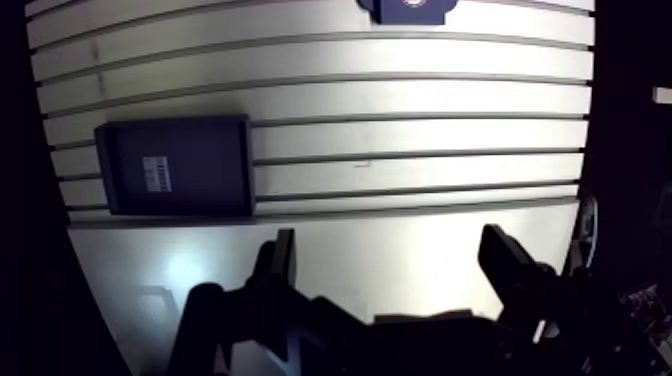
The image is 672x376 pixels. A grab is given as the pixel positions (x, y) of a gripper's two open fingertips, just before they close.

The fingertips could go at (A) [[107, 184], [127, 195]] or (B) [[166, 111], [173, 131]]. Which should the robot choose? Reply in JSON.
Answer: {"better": "B", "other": "off_balance"}

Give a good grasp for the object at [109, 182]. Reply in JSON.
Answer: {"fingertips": [[170, 111], [172, 135]]}

